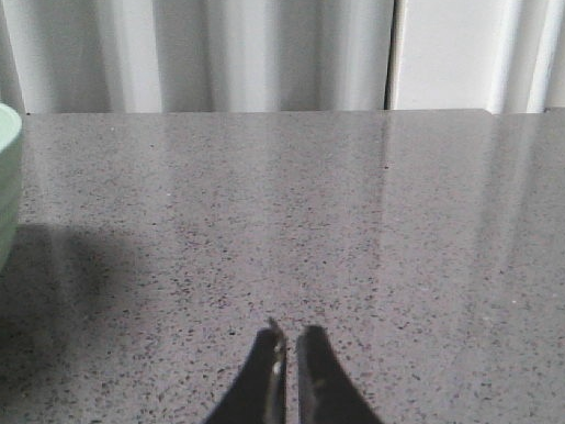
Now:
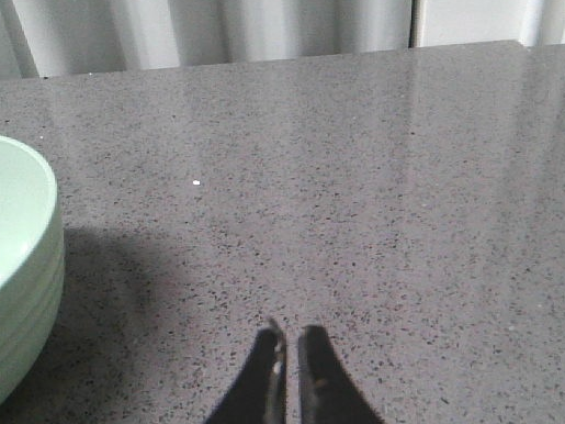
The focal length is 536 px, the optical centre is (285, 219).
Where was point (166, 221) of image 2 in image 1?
[132, 222]
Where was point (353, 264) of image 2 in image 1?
[324, 262]
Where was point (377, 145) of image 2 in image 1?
[352, 175]
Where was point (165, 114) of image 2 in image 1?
[143, 144]
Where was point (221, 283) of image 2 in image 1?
[184, 273]
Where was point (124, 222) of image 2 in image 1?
[88, 221]
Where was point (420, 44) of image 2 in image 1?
[394, 107]
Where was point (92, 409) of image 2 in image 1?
[27, 374]
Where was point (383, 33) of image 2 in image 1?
[359, 96]
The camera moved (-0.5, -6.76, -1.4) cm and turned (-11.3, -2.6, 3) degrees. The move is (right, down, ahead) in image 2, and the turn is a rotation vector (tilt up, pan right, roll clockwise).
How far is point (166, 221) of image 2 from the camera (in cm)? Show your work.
Same point in image 1: (132, 222)
Lens distortion: small
Corrected for the turn = (132, 222) rotated by (11.3, 2.6, -3) degrees = (153, 123)
Shift in y = 123 - 221 = -98 px
Pixels from centre = 123 - 219 = -96 px
Depth = (focal length × move down - pixels from centre × move ahead) / shift = (536 × (-6.76) - (-96) × (-1.4)) / (-98) = (-3623.36 - 134.4) / (-98) = -3757.76 / (-98) = 38.3 cm
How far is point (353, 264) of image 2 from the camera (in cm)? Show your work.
Same point in image 1: (324, 262)
Lens distortion: small
Corrected for the turn = (324, 262) rotated by (11.3, 2.6, -3) degrees = (348, 153)
Shift in y = 153 - 264 = -111 px
Pixels from centre = 153 - 219 = -66 px
Depth = (focal length × move down - pixels from centre × move ahead) / shift = (536 × (-6.76) - (-66) × (-1.4)) / (-111) = (-3623.36 - 92.4) / (-111) = -3715.76 / (-111) = 33.5 cm
